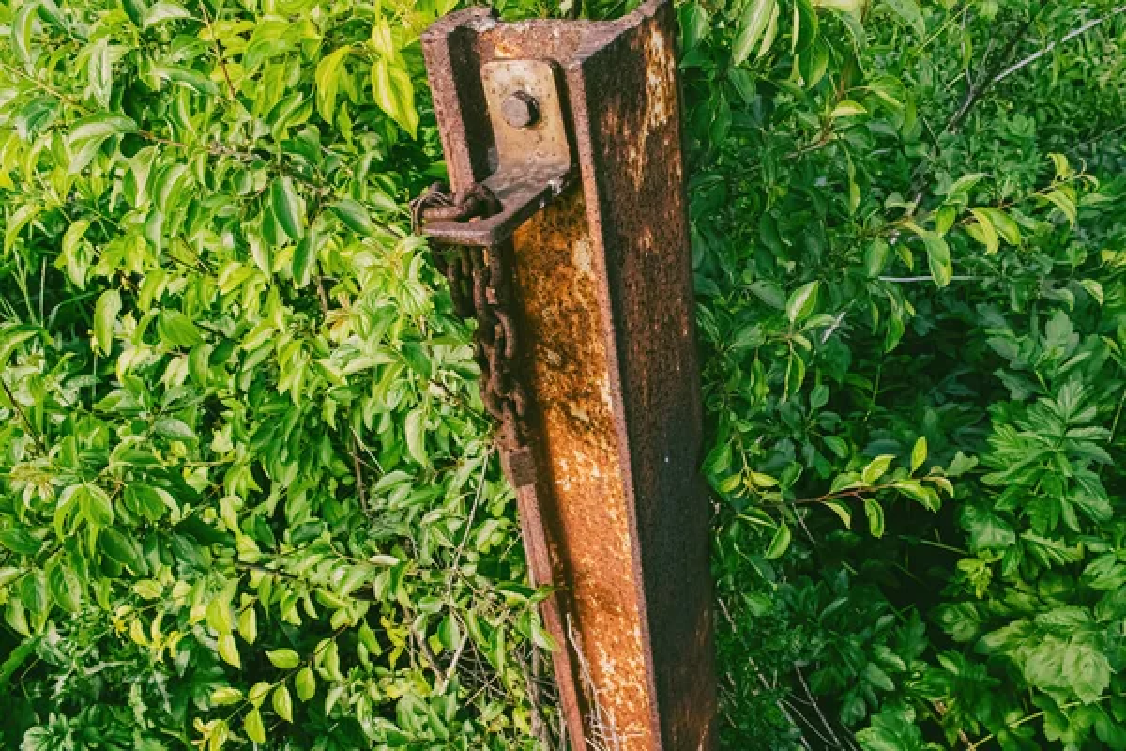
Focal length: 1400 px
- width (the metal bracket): 2 in
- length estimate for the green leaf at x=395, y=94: 3 in
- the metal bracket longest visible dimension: 5 in
